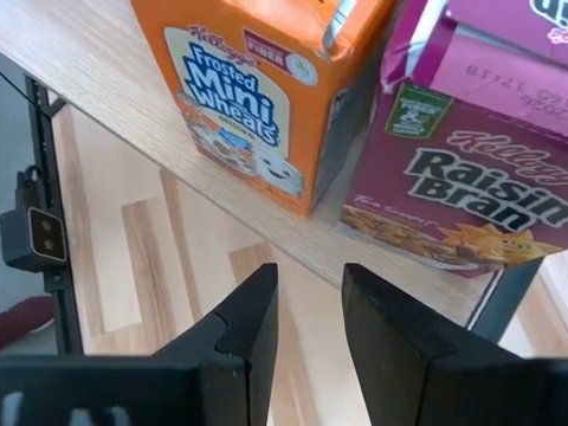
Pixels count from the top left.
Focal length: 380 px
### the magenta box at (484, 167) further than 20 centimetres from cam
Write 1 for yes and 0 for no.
0

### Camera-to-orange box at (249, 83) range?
11.8 centimetres

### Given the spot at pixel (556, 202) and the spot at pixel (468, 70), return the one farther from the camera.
The spot at pixel (556, 202)

